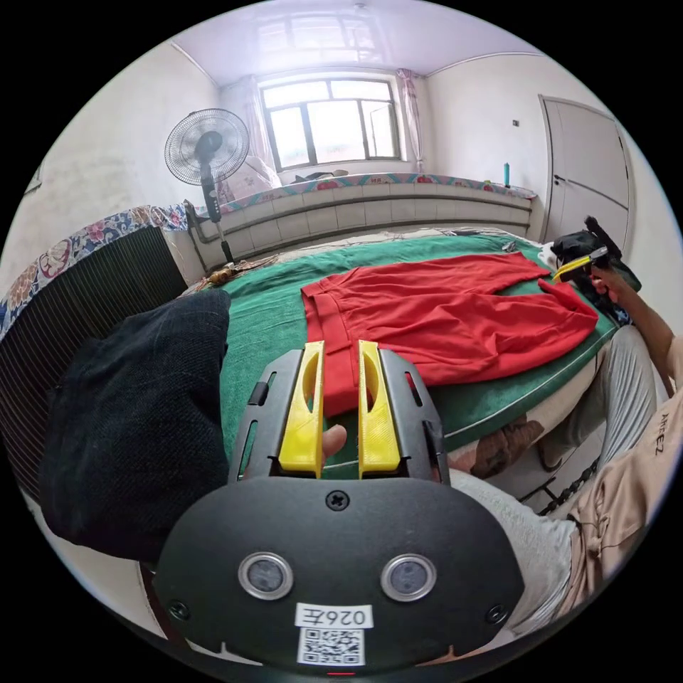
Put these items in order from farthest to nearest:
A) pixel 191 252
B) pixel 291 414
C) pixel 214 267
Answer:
pixel 214 267 > pixel 191 252 > pixel 291 414

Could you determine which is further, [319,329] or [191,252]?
[191,252]

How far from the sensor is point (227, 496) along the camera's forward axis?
0.043 meters

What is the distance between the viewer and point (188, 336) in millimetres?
235

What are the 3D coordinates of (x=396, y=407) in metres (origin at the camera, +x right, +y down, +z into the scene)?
(0.022, 0.025, 0.081)

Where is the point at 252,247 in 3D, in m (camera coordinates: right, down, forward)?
(-0.722, -0.788, 1.360)

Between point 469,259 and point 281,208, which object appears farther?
point 281,208

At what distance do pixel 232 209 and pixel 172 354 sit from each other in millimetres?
1499

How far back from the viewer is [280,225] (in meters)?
1.303

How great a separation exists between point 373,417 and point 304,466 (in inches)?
1.29

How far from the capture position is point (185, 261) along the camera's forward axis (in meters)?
0.978

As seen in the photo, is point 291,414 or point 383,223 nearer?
point 291,414

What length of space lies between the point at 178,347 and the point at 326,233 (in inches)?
59.31

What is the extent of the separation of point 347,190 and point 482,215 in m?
1.412

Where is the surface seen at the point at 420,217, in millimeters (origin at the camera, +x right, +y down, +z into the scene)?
(660, -1130, 1447)

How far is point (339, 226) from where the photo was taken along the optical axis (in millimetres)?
1406

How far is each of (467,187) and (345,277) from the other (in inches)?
73.22

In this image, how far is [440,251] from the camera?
65.8cm

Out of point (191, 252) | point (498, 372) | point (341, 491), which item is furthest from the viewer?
point (191, 252)

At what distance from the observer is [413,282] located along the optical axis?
19.30 inches

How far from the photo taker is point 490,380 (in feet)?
0.841

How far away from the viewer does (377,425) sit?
0.246ft

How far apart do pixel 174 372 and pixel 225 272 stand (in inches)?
25.45
